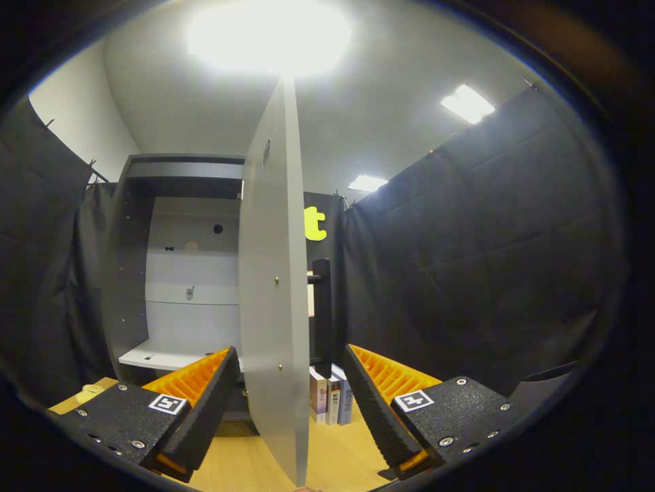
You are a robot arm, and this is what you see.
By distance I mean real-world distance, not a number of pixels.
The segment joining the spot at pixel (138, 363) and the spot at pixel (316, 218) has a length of 118.6 cm.
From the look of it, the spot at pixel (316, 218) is 129.7 cm from the camera.
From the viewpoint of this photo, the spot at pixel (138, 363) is 27.8 cm away.
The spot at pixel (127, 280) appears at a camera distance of 40.4 cm.
